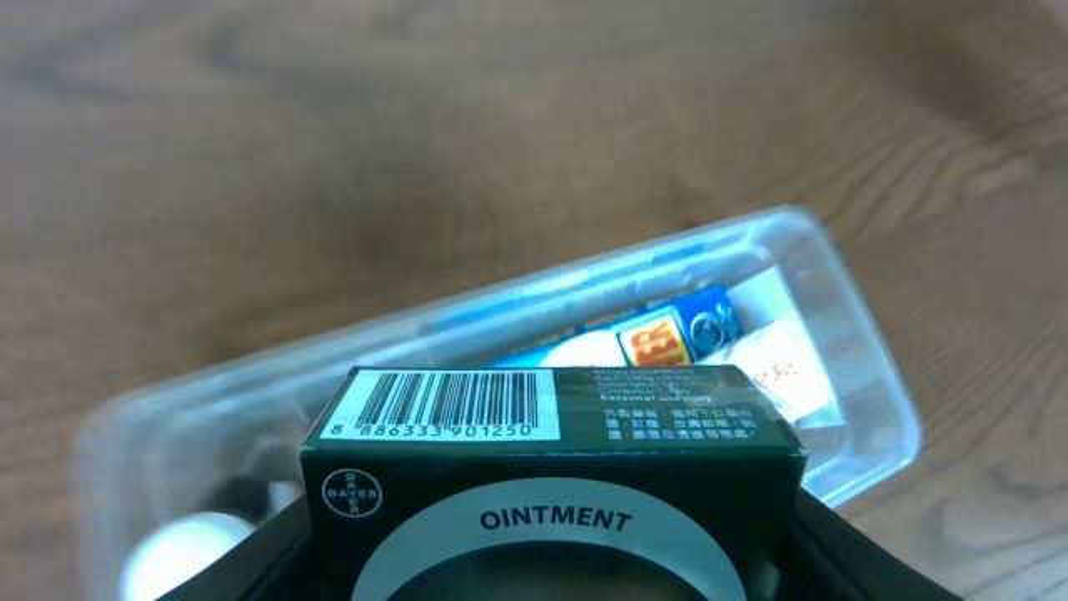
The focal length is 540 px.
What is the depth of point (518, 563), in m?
0.069
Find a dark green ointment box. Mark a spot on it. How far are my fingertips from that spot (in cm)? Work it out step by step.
Where the fingertips would meet: at (531, 493), depth ≈ 9.5 cm
Dark green ointment box: at (564, 483), depth ≈ 6.6 cm
Forward = object depth − fingertip depth = 6.6 − 9.5 = -2.9 cm
Right of the fingertips ≈ 0.4 cm
Down from the fingertips ≈ -1.2 cm
Straight-line distance = √(forward² + right² + down²) = √((-2.9)² + 0.4² + (-1.2)²) = 3.2 cm
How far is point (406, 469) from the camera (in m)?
0.065
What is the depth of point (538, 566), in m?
0.070
